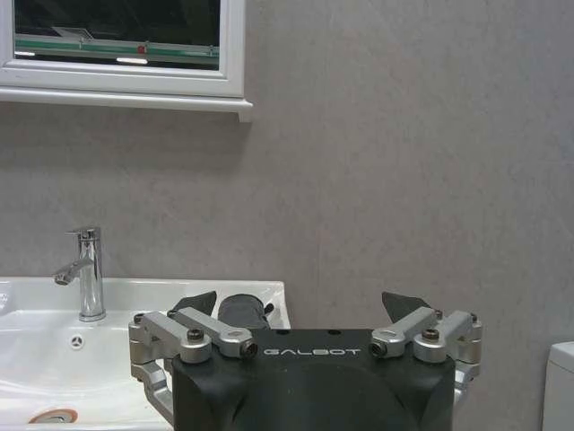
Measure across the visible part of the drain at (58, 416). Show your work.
True size ≈ 6.8 cm
Edge pixels: (36, 416), (77, 416)
Apparent size = 77 − 36 = 41 px
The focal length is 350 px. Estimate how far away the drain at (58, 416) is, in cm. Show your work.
Depth = focal length × true size ÷ apparent size = 350 × 6.8 ÷ 41 = 58.0 cm
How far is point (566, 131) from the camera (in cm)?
85.5
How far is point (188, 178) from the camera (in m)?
0.791
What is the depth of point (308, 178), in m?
0.815
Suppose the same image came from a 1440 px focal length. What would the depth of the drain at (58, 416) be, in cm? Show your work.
Depth = focal length × true size ÷ apparent size = 1440 × 6.8 ÷ 41 = 238.8 cm
